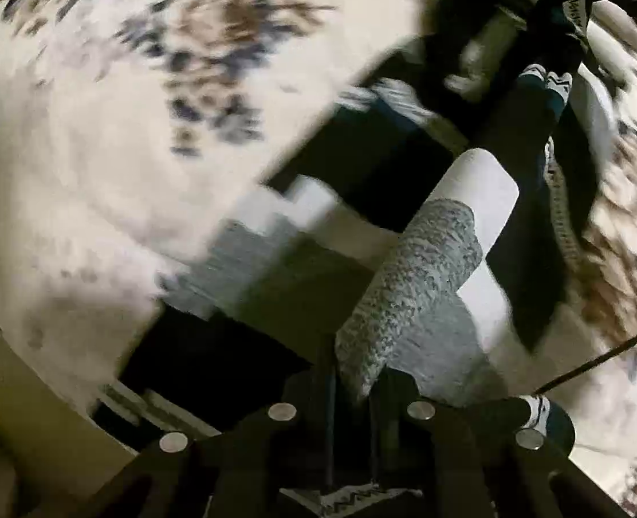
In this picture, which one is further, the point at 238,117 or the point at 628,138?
the point at 628,138

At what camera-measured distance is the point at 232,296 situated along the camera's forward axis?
0.664ft

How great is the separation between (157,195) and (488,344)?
0.787 ft

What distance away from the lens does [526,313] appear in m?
0.226

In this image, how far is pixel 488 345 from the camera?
0.704ft

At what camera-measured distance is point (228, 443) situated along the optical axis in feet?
0.222

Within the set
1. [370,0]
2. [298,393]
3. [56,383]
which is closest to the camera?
[298,393]

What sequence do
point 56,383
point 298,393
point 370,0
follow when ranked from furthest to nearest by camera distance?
point 370,0
point 56,383
point 298,393

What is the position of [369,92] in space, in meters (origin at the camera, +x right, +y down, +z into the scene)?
(0.037, -0.125, 0.242)

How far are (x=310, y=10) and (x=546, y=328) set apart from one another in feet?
1.105

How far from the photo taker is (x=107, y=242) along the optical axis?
0.670ft

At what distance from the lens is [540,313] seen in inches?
9.01

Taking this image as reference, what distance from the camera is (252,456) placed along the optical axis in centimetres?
6.4

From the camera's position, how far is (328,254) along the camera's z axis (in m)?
0.213

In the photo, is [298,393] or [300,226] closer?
[298,393]

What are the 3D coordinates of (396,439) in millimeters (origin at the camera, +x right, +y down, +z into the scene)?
(17, 41, 71)

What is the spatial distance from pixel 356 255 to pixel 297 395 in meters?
0.137

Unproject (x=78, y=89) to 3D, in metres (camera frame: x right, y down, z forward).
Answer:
(-0.191, -0.129, 0.204)

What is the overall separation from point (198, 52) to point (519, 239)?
0.286m

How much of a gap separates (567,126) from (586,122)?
1.53 inches

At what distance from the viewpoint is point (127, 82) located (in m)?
0.211

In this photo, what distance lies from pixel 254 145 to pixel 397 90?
0.120 metres

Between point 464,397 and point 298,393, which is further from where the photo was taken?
point 464,397
